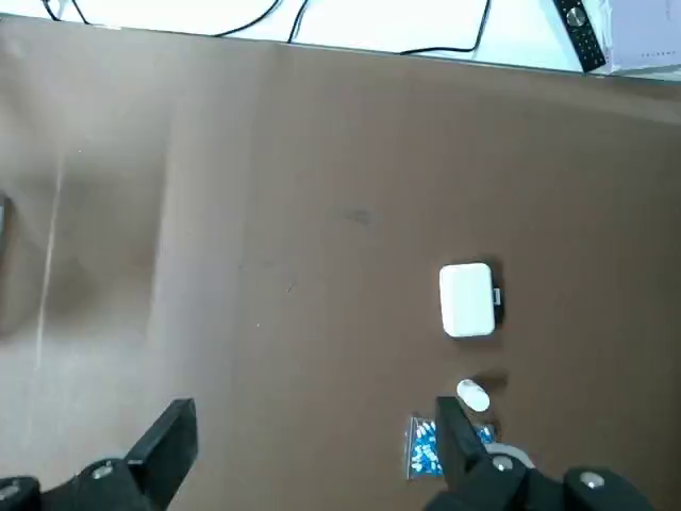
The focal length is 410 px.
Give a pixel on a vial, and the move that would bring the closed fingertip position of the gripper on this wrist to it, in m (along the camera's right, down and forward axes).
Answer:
(474, 394), offset (0.204, 0.148, 0.452)

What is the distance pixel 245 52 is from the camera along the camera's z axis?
0.65m

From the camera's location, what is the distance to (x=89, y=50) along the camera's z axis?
0.64 metres

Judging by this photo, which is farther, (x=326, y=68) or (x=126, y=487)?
(x=326, y=68)

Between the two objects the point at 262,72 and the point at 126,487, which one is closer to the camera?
the point at 126,487

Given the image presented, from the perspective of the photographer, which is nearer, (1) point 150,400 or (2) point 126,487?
(2) point 126,487

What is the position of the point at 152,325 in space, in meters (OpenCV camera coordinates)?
(-0.292, 0.105, 0.633)

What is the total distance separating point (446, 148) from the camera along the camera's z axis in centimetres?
65.3

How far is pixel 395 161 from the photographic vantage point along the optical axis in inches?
25.60

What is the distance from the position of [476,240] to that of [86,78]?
0.66 m

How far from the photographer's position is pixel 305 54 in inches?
25.54

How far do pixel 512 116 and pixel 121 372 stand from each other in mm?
734

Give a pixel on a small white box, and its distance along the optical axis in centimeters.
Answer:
(467,301), 61.8 centimeters

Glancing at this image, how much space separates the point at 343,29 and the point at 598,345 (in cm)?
65.1

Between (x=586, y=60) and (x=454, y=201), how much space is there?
0.32 m

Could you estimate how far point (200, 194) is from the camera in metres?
0.64

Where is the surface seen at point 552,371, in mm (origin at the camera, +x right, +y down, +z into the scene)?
(336, 181, 653)

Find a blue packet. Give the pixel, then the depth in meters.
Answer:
(426, 446), 0.637 meters

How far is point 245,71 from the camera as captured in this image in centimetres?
64.5

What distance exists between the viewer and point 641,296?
2.165 ft
